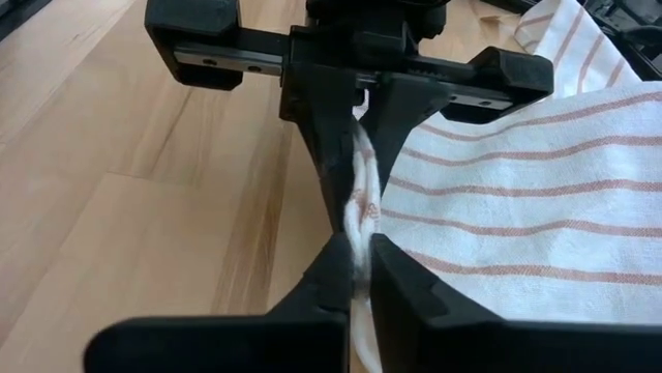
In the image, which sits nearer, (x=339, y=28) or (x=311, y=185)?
(x=339, y=28)

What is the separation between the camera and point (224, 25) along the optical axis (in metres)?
0.133

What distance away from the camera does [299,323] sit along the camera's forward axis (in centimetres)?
3.5

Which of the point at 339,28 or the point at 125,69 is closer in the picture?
the point at 339,28

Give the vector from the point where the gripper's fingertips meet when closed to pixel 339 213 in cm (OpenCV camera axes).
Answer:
(-0.8, -0.9, 1.4)

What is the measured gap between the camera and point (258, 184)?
0.647ft

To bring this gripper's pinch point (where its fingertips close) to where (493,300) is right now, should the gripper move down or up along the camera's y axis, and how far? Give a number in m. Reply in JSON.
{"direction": "down", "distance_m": 0.042}

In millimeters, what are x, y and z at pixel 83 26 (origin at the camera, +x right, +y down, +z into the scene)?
(-174, -112, 231)

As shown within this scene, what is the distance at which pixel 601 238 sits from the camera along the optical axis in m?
0.197

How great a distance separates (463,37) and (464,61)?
6.1cm

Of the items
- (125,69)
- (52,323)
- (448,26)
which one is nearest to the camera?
(52,323)

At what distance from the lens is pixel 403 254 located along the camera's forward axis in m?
0.088

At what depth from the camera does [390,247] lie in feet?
0.306

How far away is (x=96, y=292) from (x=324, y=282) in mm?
124

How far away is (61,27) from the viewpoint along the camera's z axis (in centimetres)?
22.5

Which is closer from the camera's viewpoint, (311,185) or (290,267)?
(290,267)

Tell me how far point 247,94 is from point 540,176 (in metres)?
0.210

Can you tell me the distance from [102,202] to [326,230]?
115mm

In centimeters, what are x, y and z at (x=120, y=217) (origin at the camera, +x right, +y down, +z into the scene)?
(-10.4, 1.5, 16.3)

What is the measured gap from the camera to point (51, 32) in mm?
219

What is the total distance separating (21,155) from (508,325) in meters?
0.220

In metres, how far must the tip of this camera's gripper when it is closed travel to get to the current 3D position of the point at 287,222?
0.087

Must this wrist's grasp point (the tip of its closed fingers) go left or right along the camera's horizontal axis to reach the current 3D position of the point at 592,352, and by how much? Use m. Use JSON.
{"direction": "right", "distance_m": 0.017}

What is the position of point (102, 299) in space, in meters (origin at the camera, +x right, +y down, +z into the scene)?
(-0.097, 0.048, 0.140)

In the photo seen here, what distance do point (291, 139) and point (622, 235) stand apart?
21.2 cm

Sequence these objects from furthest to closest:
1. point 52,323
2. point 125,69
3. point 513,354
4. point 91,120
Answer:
1. point 125,69
2. point 91,120
3. point 52,323
4. point 513,354

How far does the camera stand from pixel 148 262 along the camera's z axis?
154 millimetres
